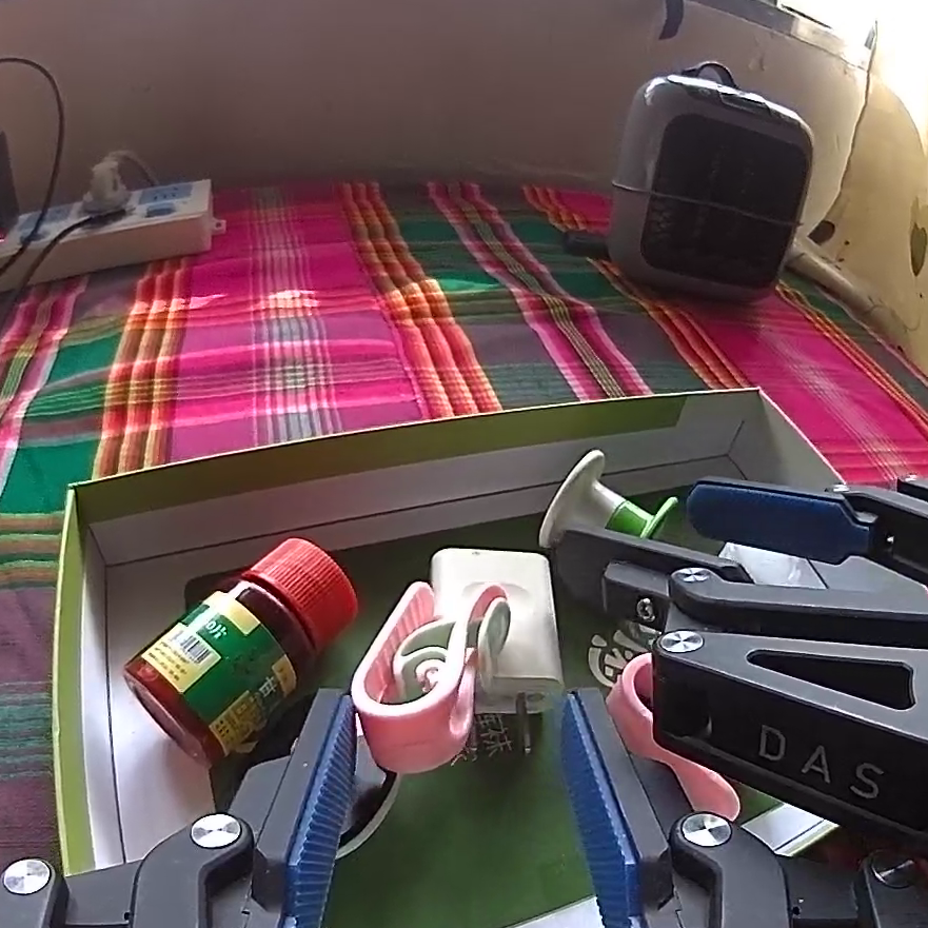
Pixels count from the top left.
<question>Approaching the grey heater to sweep it apart from the red-capped bottle at pixel (x=235, y=656): come at it from the left or right, in camera terms?</question>
<answer>left</answer>
<question>Does the pink clip sit sideways between the grey heater and the image's right edge?</question>
<answer>no</answer>
<question>Would turning the camera right swing it toward or away from the power strip?</question>
<answer>away from</answer>
<question>In a horizontally mirrored copy of this shot, the pink clip sits on which side of the power strip, left or right?</question>
<answer>left</answer>
<question>To help a person at the camera spot the white plug adapter, should I tell them it's left or right of the red-capped bottle at pixel (x=235, y=656)?</question>
<answer>right</answer>
<question>Taking image rows numbered from the bottom, is the row of the red-capped bottle at pixel (x=235, y=656) minus the row of the power strip positive or negative?</question>
<answer>negative</answer>
